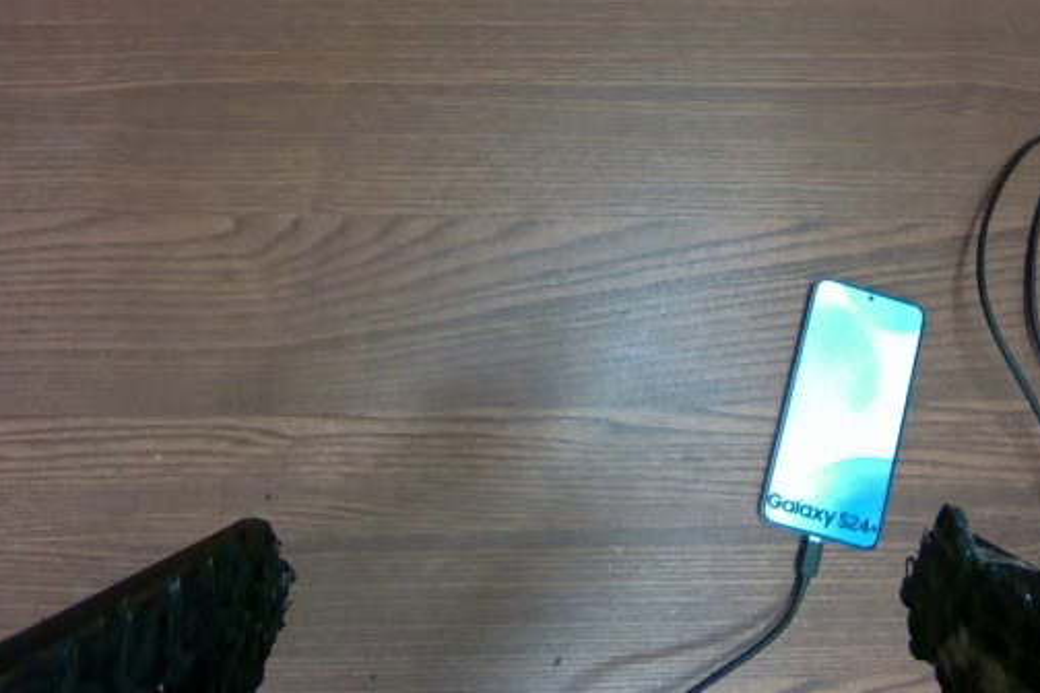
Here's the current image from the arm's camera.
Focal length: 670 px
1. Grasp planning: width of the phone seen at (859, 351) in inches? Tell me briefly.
The span of the phone seen at (859, 351) from edge to edge is 2.9 inches.
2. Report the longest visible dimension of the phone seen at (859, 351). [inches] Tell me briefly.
The length of the phone seen at (859, 351) is about 6.1 inches.
